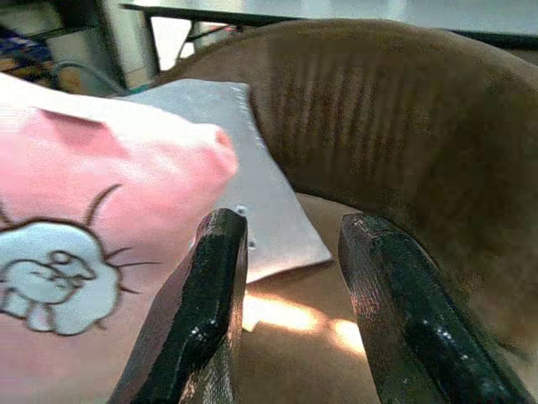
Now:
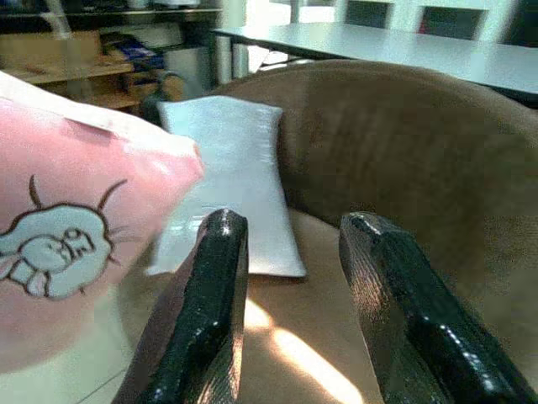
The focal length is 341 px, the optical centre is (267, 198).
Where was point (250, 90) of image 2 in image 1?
[207, 68]
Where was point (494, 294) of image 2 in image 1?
out of view
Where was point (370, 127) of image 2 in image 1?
[349, 89]
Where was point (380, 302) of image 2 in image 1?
on the gripper
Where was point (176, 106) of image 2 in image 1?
[138, 98]
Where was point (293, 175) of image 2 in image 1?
[273, 154]
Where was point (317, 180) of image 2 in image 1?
[301, 154]
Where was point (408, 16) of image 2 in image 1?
out of view
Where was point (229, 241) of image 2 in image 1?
on the gripper
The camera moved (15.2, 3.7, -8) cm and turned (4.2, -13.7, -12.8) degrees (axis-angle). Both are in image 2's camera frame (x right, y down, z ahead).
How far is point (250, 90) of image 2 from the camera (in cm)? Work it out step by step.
In image 1: (207, 68)
Lens distortion: small
With the camera's turn undone = (207, 68) rotated by (-4.2, 13.7, 12.8) degrees = (316, 95)
Disparity in x = 316 - 250 = 66 px
Pixels from centre = 316 - 267 = 49 px
Depth = (focal length * move right - pixels from centre * move ahead) / disparity = (341 * 15.2 - 49 * (-8)) / 66 = (5183.2 - (-392)) / 66 = 5575.2 / 66 = 84.5 cm
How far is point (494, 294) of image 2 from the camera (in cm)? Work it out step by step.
In image 1: out of view, so can't triangulate
Depth ~ 42.2 cm
